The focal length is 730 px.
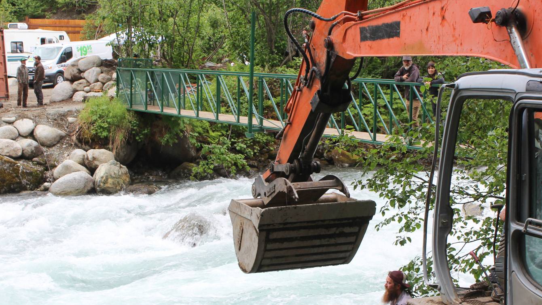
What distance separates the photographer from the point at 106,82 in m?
23.2

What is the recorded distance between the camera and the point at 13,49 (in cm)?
2960

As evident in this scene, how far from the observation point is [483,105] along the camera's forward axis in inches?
270

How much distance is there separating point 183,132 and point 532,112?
16.8m

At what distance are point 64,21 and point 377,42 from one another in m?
32.4

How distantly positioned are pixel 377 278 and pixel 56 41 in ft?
74.2

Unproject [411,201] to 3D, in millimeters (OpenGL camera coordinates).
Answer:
(1447, -505, -7438)

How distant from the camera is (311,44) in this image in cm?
644

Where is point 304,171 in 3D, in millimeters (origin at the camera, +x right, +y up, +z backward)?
(299, -172, -6531)

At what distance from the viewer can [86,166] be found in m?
18.2

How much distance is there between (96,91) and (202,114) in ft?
20.2

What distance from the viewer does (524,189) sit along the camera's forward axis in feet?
11.9

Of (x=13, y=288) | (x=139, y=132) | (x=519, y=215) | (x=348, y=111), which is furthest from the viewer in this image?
(x=139, y=132)

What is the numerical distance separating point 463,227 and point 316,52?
218cm

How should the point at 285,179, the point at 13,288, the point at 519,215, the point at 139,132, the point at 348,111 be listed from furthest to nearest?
1. the point at 139,132
2. the point at 348,111
3. the point at 13,288
4. the point at 285,179
5. the point at 519,215

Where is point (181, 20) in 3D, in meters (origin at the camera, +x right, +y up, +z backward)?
(-2.73, 4.06, -22.56)

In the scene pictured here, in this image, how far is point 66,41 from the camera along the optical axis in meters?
29.9

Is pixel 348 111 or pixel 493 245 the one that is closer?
pixel 493 245

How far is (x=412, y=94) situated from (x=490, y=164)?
5.68m

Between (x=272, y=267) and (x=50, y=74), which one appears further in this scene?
(x=50, y=74)

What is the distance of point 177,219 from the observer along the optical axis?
15.1 m

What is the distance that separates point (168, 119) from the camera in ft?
64.4

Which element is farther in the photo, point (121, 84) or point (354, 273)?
point (121, 84)
